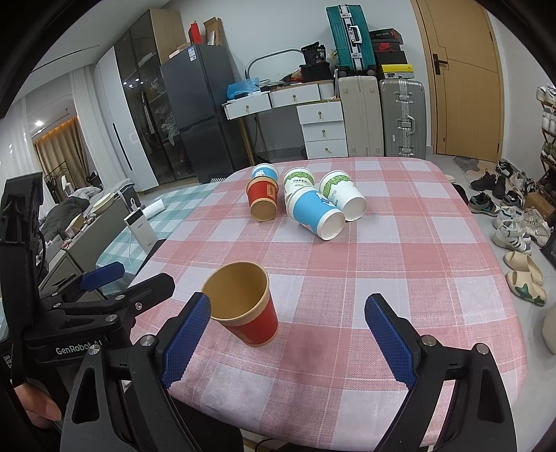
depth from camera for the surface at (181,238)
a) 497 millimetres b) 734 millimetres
a
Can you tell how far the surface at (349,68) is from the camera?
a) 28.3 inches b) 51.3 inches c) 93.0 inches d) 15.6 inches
b
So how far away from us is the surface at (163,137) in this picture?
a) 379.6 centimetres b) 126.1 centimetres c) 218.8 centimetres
c
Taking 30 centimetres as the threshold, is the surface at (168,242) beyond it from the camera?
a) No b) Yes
b
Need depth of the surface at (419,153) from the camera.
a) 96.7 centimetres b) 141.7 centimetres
b
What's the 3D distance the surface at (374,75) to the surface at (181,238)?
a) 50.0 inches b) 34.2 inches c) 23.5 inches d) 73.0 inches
d
